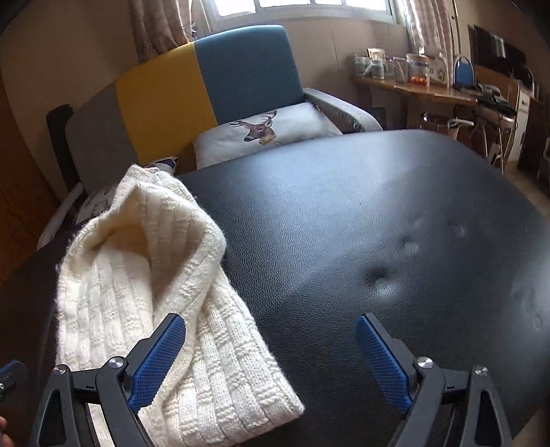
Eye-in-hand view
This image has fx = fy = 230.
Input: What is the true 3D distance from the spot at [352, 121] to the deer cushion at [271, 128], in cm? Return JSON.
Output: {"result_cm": 27.8}
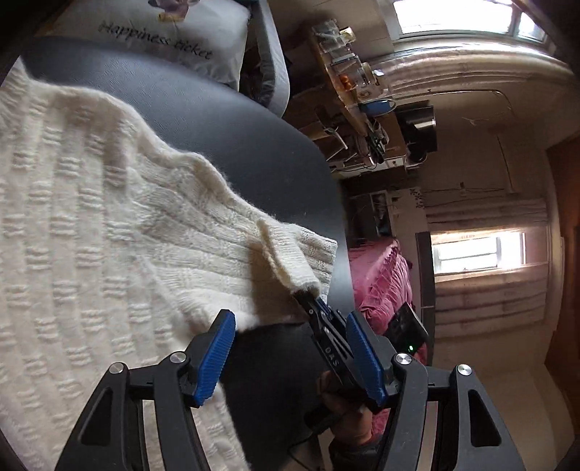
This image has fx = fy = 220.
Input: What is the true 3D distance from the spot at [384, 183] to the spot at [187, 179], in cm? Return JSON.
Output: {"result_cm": 270.0}
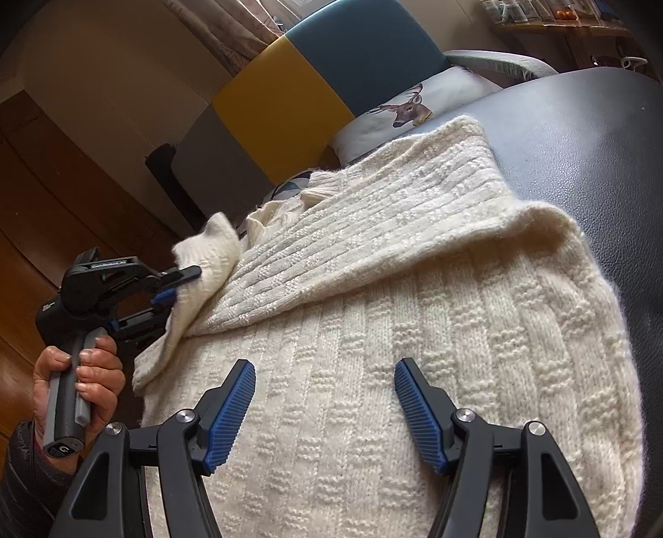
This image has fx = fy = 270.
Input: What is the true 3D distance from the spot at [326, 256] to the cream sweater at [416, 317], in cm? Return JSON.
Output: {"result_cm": 9.7}
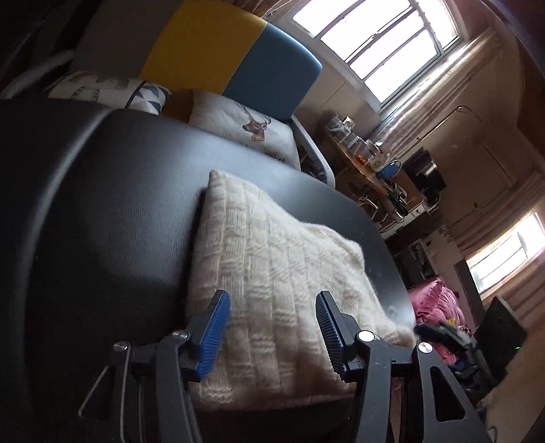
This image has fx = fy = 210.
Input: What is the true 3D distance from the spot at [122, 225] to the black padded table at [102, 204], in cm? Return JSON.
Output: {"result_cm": 3.9}
